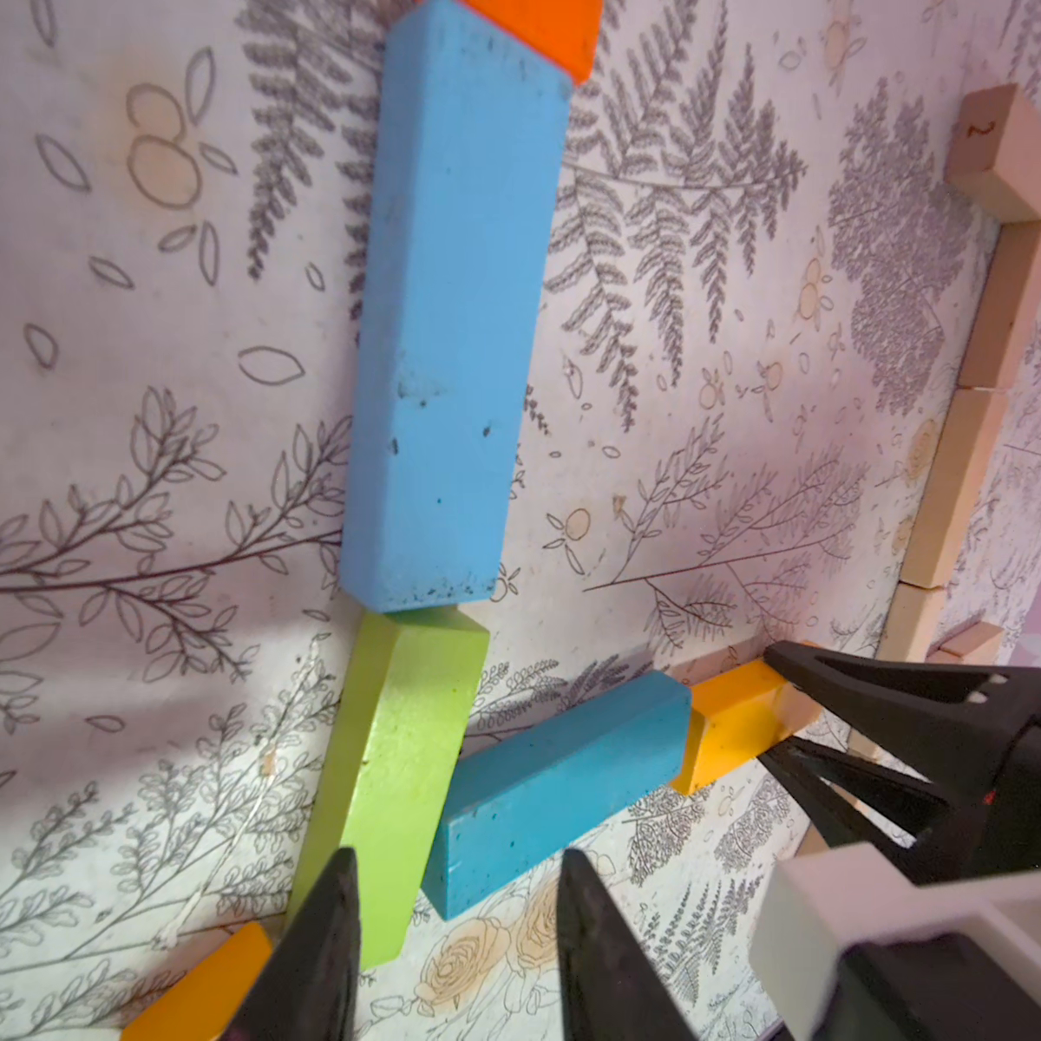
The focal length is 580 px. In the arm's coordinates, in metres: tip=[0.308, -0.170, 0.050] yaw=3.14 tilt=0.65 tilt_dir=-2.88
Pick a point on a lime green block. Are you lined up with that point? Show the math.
Lime green block: pixel (402, 775)
Where the gripper would land if it went straight down: (390, 782)
Error right in the picture ≈ 0.003 m
Error up in the picture ≈ 0.000 m
Picture right, in the arm's axes = (cos(yaw), sin(yaw)) = (cos(3.14), sin(3.14)) = (-1.000, 0.002)
Picture up, in the arm's axes = (-sin(yaw), cos(yaw)) = (-0.002, -1.000)
Move = error right × picture right + error up × picture up = 0.003 × (-1.000, 0.002) + 0.000 × (-0.002, -1.000) = (-0.003, 0.000) m
Goal = tip + move = (0.308, -0.170) + (-0.003, 0.000) = (0.305, -0.170) m
Length of the move = √((-0.003)² + 0.000²) = 0.003 m
Lined up (within 0.02 m)? 0.003 < 0.02, so yes
